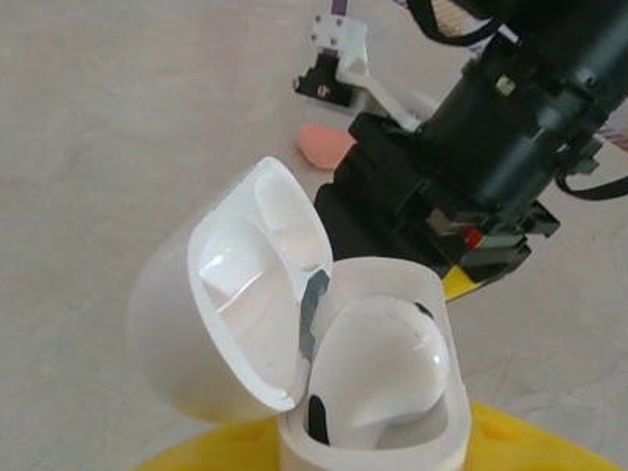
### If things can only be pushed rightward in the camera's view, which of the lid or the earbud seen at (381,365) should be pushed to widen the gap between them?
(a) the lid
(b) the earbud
b

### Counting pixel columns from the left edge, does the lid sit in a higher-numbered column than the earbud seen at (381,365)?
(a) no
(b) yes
a

